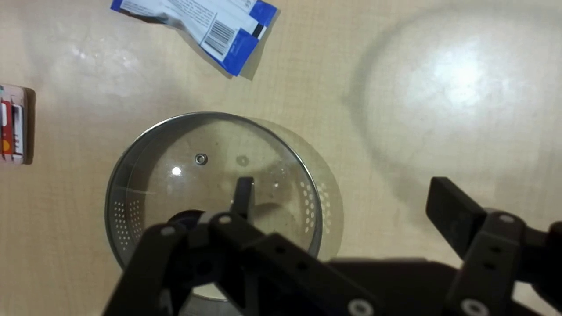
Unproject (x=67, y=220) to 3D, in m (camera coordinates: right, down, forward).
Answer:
(-0.233, 0.067, 0.348)

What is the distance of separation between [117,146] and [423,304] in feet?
1.072

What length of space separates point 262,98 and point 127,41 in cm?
14.2

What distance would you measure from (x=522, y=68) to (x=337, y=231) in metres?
0.228

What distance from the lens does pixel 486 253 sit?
92 mm

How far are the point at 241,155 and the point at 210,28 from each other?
0.120m

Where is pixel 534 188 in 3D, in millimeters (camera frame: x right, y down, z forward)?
(241, 28, 309)

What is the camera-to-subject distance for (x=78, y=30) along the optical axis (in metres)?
0.315

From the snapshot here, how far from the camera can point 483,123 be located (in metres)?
0.303

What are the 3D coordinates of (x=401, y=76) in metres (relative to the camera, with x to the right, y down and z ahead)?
(0.111, -0.077, 0.301)

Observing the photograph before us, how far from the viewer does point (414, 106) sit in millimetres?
305

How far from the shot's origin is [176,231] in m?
0.107

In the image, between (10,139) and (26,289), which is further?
(26,289)

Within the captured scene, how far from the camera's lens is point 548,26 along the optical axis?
286mm

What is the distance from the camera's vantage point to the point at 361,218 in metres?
0.325

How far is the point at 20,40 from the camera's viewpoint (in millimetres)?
321

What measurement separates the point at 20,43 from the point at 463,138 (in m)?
0.444

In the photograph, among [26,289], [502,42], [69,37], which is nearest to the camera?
[502,42]

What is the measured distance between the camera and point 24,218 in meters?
0.352

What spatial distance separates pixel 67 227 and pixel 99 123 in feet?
0.398

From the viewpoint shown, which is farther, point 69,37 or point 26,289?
point 26,289

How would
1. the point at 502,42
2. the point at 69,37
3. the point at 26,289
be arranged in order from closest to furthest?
the point at 502,42 → the point at 69,37 → the point at 26,289
